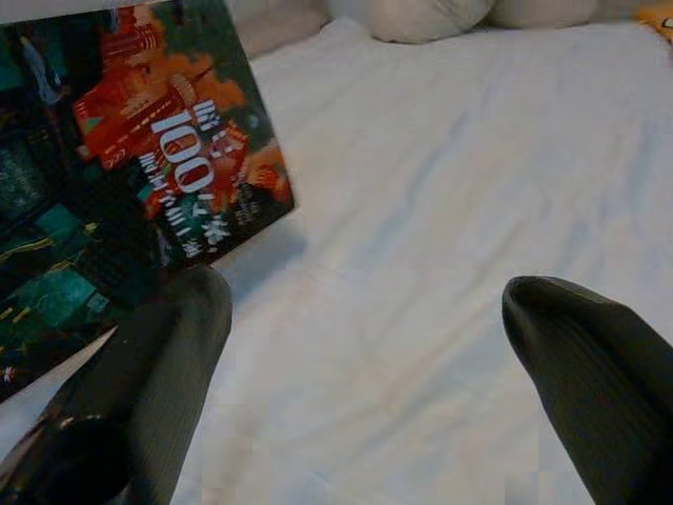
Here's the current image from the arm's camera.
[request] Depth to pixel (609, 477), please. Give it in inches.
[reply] 2.7 in
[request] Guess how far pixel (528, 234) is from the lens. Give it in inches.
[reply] 10.5 in
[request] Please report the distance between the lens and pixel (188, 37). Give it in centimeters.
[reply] 20.7 cm
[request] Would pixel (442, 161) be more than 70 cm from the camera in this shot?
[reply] no
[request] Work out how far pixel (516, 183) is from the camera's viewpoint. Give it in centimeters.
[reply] 31.5 cm
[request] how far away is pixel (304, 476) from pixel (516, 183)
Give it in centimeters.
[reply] 25.0 cm
